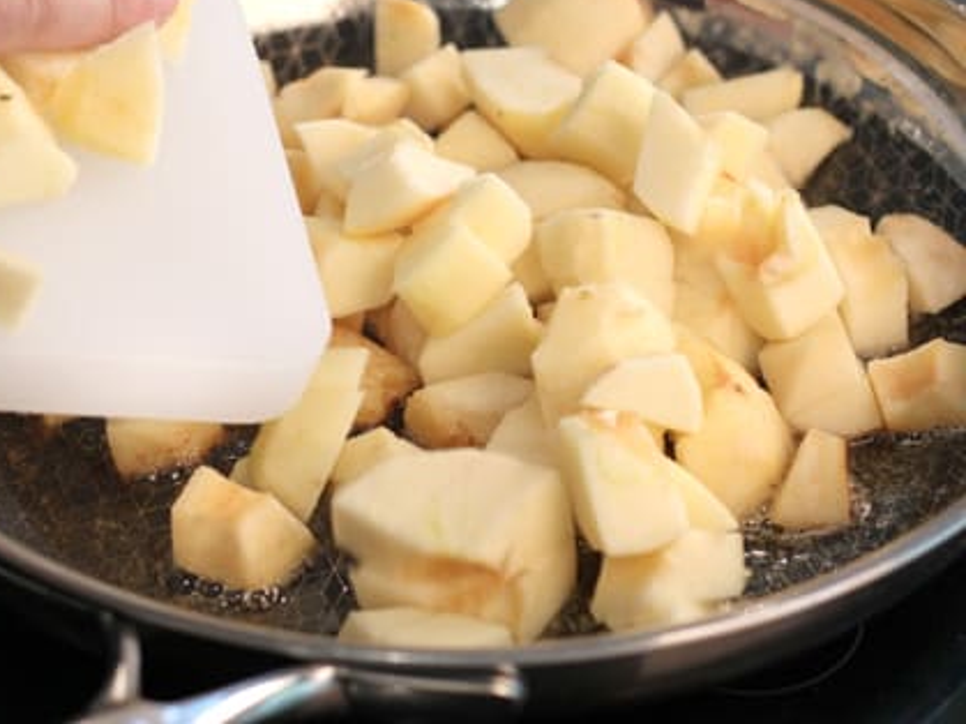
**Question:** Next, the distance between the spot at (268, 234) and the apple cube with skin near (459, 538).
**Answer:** ~0.084 m

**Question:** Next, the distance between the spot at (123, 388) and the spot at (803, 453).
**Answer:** ~0.132 m

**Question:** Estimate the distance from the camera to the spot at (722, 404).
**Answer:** ~0.459 m

